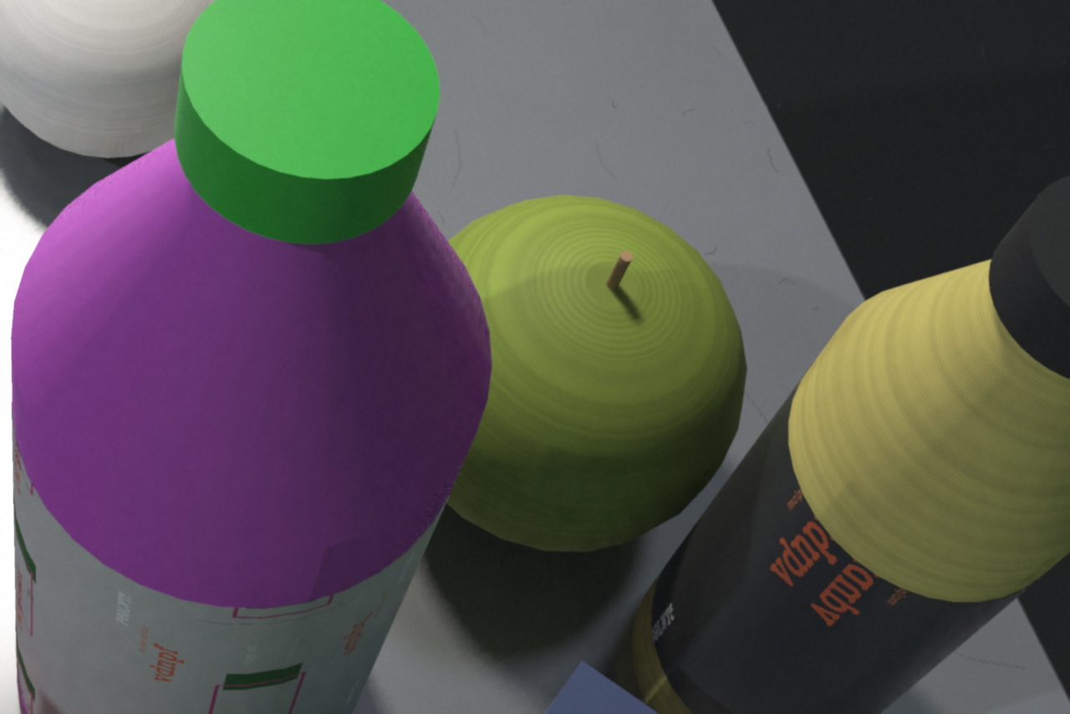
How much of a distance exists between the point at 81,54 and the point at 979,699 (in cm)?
24.8

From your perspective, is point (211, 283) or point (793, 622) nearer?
point (211, 283)

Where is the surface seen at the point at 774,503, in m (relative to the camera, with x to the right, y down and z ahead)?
(0.043, 0.026, 0.314)

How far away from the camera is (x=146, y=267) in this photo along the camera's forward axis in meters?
0.221

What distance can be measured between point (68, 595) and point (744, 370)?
15.9 cm

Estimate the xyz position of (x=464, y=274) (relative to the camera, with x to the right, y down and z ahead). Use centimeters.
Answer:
(-1.0, -1.2, 25.6)

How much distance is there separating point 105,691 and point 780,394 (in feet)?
0.662

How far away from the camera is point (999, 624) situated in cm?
41.6

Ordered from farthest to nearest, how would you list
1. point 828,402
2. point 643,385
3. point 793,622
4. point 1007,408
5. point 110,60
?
point 110,60, point 643,385, point 793,622, point 828,402, point 1007,408

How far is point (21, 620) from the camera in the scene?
30.7 centimetres

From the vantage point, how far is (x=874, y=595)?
11.96 inches

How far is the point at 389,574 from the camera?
0.265 meters

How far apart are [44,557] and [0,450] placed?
0.120 metres

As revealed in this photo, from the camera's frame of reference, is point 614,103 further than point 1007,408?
Yes

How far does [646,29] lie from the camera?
19.20 inches

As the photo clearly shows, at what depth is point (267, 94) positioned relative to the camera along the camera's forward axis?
0.659ft

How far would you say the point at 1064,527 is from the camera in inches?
11.28
